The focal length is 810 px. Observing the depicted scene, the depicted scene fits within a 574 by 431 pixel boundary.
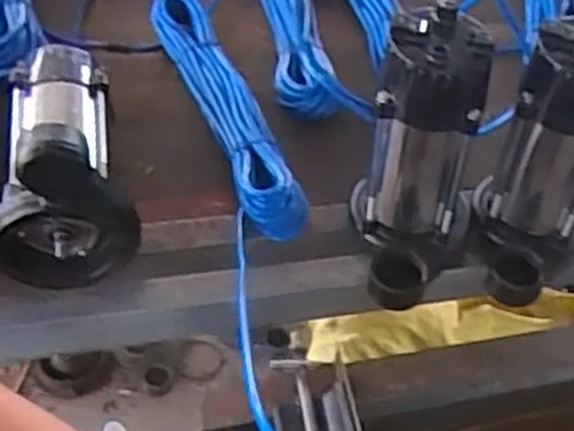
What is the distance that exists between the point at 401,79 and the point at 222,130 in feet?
0.891

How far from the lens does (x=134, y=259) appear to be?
0.775 m

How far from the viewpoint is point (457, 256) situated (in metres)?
0.785

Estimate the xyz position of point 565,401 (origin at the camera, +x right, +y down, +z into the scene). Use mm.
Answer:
(269, 180, 744)

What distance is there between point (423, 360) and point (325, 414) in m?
0.108

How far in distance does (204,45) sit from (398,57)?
322 mm

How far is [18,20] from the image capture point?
0.932 metres

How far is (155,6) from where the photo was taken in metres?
0.955

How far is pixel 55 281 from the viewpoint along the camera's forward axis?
0.750 metres

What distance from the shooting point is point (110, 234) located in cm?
77.2

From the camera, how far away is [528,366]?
2.346ft

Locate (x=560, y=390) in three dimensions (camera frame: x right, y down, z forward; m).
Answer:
(0.262, 0.167, 0.739)

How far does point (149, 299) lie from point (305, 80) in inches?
11.67

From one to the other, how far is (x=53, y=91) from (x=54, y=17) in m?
0.322

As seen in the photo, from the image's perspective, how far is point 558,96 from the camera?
25.12 inches

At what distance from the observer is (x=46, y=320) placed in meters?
0.759

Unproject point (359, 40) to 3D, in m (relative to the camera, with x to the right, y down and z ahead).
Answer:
(0.096, -0.224, 1.048)
